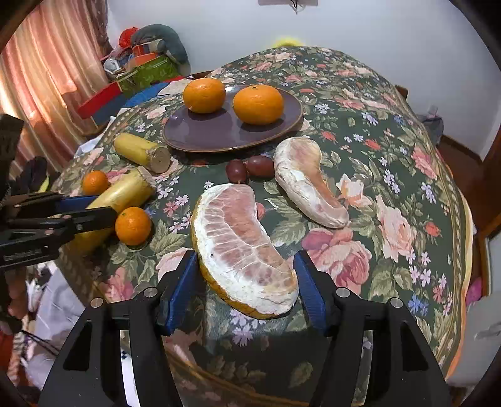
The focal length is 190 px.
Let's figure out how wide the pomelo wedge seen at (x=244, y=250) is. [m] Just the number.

0.048

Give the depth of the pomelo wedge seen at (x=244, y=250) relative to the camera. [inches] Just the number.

4.4

